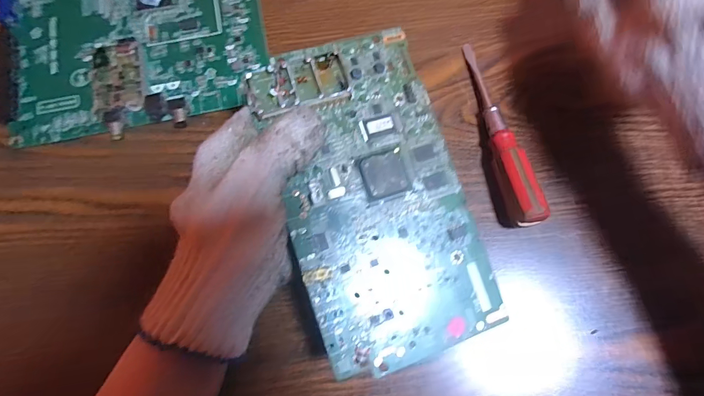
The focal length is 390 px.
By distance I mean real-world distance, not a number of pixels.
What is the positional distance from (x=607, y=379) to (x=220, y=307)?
0.235 metres

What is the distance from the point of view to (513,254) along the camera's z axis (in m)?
0.259

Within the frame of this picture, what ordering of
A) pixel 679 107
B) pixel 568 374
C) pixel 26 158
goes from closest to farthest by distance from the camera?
1. pixel 679 107
2. pixel 568 374
3. pixel 26 158

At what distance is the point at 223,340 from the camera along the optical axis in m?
0.197

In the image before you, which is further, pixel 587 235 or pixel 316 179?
pixel 587 235

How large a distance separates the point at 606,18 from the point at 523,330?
0.192 m

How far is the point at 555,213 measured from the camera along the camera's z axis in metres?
0.262

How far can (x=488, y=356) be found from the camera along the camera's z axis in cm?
24.5

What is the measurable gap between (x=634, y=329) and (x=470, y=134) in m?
0.165

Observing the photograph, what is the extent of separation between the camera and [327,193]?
0.219 meters

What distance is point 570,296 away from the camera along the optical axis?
0.825 ft

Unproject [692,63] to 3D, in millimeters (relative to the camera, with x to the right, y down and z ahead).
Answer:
(159, -63, 176)

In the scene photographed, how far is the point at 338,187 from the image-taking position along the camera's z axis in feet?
0.722

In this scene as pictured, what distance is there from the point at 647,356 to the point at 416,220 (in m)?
0.173

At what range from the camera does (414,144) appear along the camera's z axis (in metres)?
0.231

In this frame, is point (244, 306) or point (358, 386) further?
point (358, 386)

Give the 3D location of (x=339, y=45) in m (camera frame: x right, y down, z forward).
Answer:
(-0.007, -0.092, 0.234)

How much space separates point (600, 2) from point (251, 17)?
9.16 inches

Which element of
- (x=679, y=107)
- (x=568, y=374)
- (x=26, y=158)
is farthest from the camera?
(x=26, y=158)

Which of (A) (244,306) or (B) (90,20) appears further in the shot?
(B) (90,20)

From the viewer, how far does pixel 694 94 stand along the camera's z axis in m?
0.175

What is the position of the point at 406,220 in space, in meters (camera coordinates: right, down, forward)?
(0.032, 0.013, 0.223)

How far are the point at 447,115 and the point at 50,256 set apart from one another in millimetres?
338
